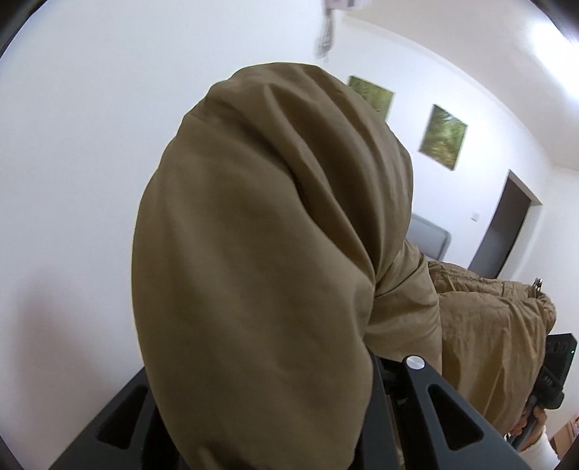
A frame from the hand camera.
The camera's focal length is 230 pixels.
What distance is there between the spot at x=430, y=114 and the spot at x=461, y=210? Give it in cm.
93
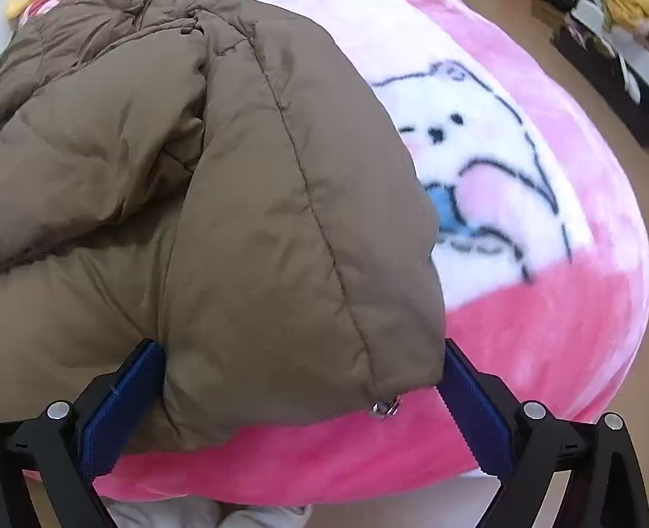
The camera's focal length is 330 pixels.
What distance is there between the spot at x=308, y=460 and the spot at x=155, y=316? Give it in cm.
9
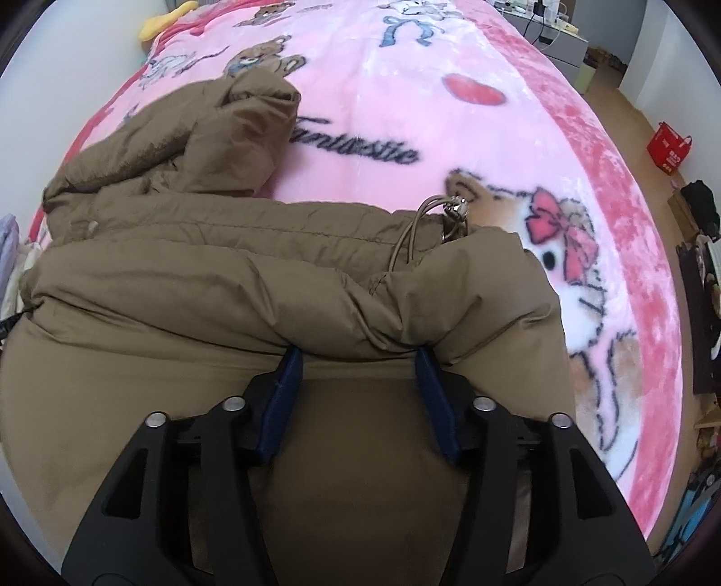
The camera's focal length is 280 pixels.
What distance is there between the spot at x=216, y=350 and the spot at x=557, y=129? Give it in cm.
37
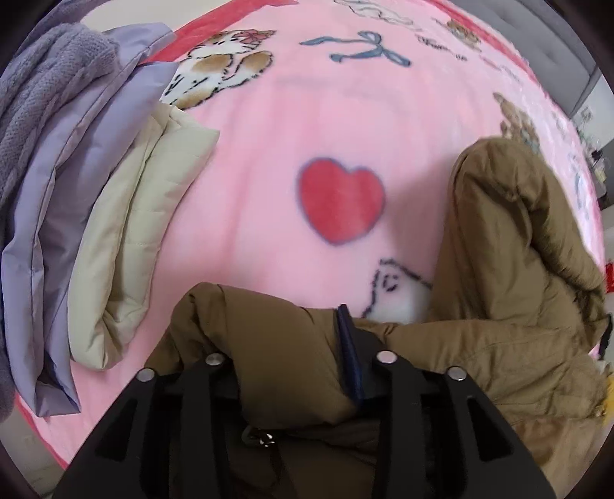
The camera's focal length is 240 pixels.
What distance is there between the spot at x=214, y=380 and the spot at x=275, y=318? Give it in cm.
4
